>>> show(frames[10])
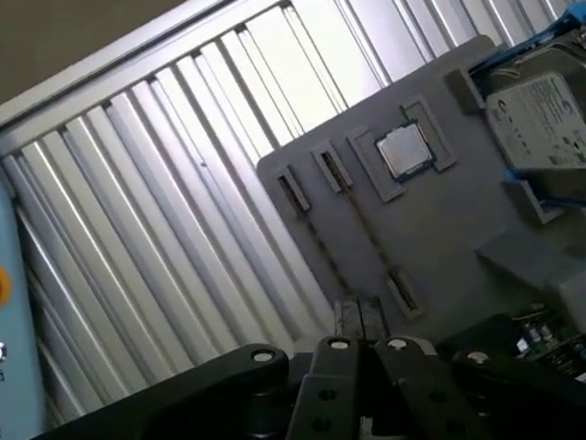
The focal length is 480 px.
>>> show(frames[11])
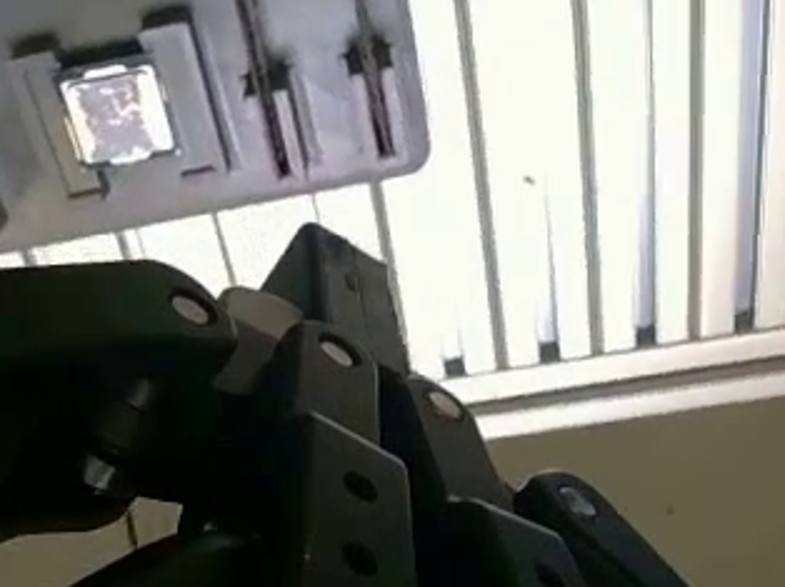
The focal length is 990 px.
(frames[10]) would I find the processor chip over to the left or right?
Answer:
right
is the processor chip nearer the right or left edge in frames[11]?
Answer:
left
